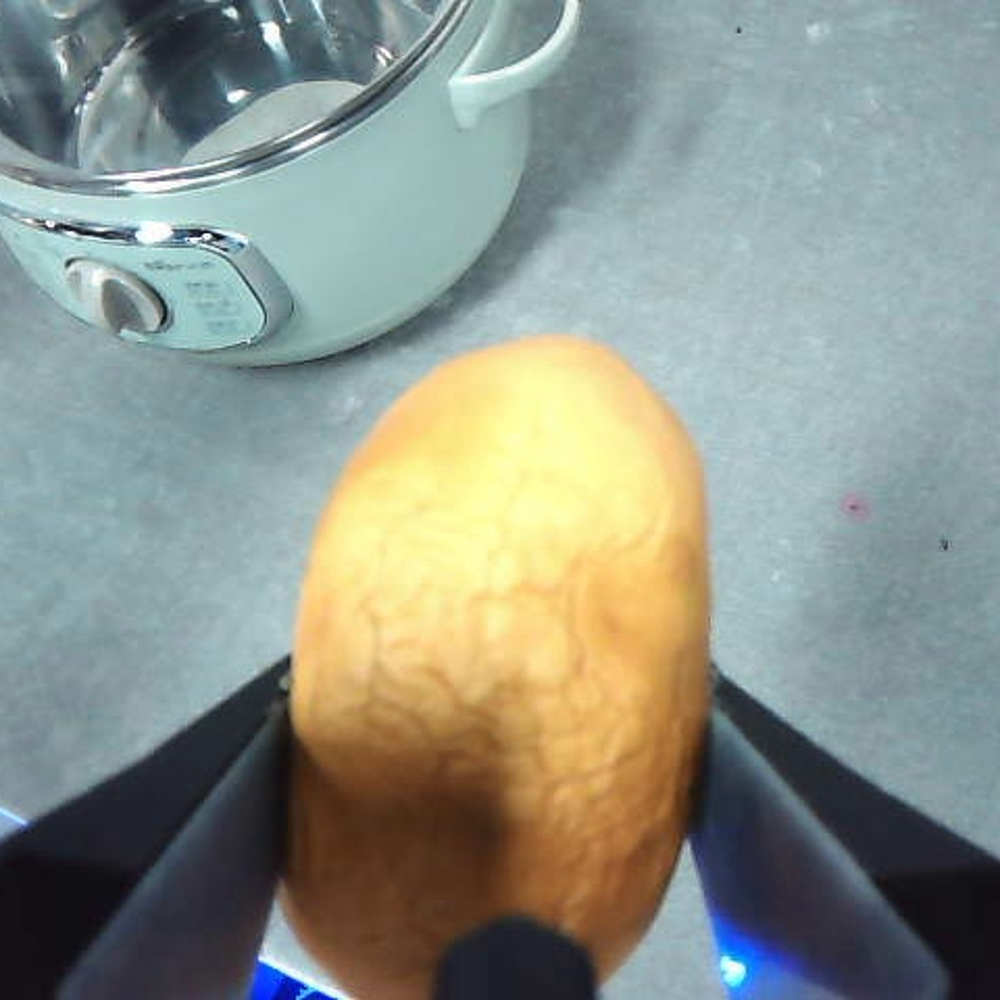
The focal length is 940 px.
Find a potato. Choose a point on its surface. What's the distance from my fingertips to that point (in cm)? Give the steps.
Where the fingertips would meet: at (503, 678), depth ~ 13.4 cm
Potato: at (498, 669), depth ~ 9.2 cm
Ahead = object depth - fingertip depth = 9.2 - 13.4 = -4.2 cm
Right of the fingertips ~ 0.0 cm
Down from the fingertips ~ -0.9 cm
Distance = sqrt(ahead**2 + right**2 + down**2) = sqrt((-4.2)**2 + 0.0**2 + (-0.9)**2) = 4.3 cm
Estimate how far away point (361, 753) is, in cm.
9.5
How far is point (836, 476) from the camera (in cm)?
39.7
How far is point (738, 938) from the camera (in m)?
0.106
